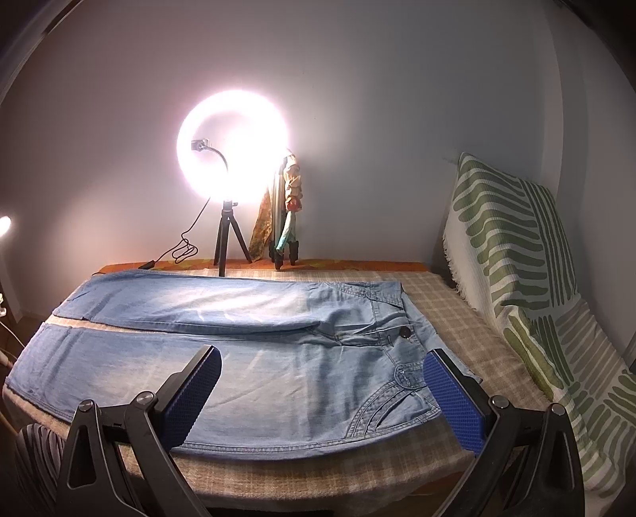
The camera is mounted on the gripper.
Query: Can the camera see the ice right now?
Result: no
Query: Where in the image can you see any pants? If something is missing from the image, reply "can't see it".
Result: x=247, y=357
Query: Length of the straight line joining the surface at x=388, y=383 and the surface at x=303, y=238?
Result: about 0.495 meters
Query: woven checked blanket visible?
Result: yes
